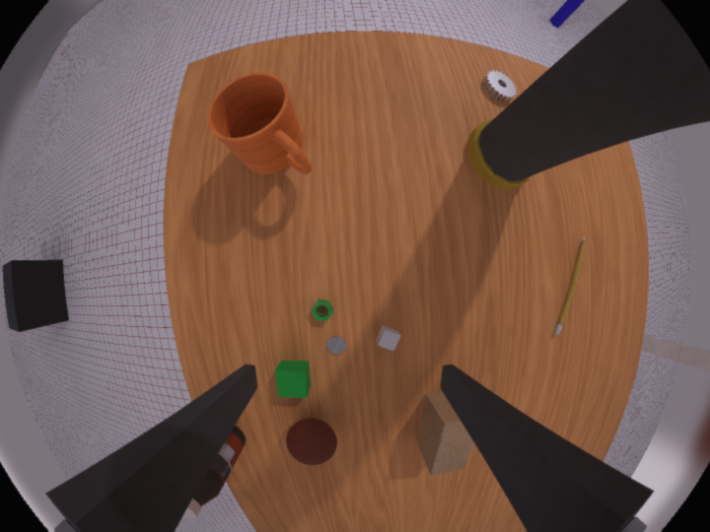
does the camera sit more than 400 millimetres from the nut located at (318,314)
Nope
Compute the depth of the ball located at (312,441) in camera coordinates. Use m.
About 0.208 metres
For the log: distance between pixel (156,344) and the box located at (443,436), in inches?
About 48.8 inches
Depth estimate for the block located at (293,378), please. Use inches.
About 8.8 inches
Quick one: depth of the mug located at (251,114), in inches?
About 8.7 inches
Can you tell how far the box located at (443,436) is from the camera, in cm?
About 19.7 centimetres
